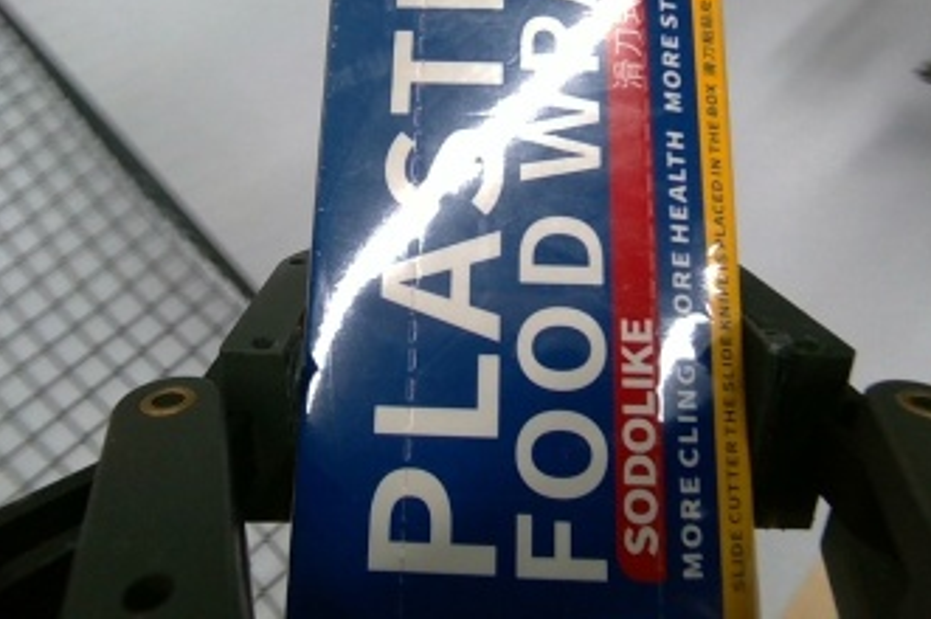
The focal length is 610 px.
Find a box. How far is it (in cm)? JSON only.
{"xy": [521, 460], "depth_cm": 7.1}
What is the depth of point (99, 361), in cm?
25.5
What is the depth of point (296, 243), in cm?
27.5
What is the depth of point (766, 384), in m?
0.071
